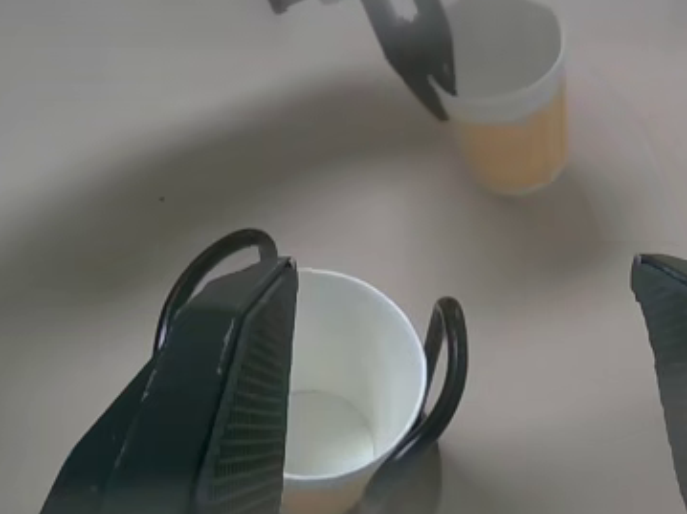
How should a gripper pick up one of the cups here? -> Grip it gently by its wall and keep it upright so it isn't crushed or tipped over.
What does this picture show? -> A robot gripper's dark, ribbed fingers are near a white-rimmed cup with dark loops beside it, while another dark tool touches a second white and orange cup on a plain, pale surface.
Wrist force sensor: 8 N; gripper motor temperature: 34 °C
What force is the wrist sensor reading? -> The wrist force sensor reads 8 N.
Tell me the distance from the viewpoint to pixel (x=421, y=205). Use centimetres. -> 39.4cm.
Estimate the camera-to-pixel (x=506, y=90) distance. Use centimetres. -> 36.0cm.
